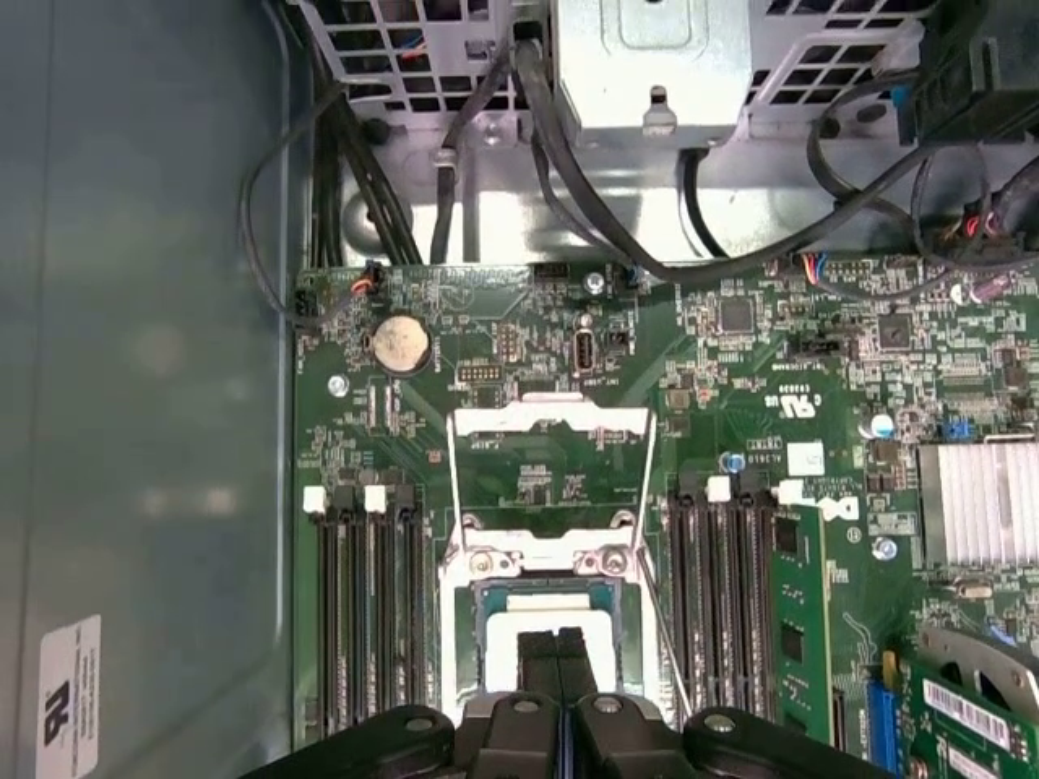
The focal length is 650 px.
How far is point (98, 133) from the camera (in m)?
0.134
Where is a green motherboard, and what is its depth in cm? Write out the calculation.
Location: (637, 458)
Opposite edges: (296, 516), (953, 516)
Size in the image = 953 - 296 = 657 px
Real size ~ 23.0 cm
Distance = focal length * real size / size in the image = 650 * 23.0 / 657 = 22.8 cm
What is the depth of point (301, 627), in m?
0.226
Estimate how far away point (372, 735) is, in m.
0.098
